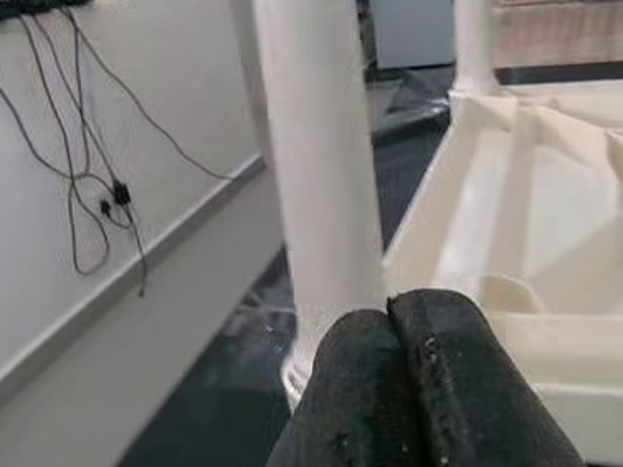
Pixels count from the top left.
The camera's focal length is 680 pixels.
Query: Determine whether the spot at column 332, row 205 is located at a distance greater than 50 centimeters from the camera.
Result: No.
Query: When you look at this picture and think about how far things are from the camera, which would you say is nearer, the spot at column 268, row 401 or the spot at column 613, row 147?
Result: Measured from the camera, the closer of the spot at column 268, row 401 and the spot at column 613, row 147 is the spot at column 268, row 401.
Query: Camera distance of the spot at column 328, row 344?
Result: Seen from the camera, the spot at column 328, row 344 lies at a depth of 8.7 centimeters.
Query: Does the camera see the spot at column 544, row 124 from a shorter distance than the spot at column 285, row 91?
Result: No.
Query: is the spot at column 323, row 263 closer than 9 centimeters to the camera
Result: No.
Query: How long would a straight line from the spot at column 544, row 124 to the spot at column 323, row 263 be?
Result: From the spot at column 544, row 124 to the spot at column 323, row 263 it is 44.1 centimeters.
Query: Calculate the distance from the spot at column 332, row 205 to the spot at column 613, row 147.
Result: The spot at column 332, row 205 and the spot at column 613, row 147 are 35.7 centimeters apart.
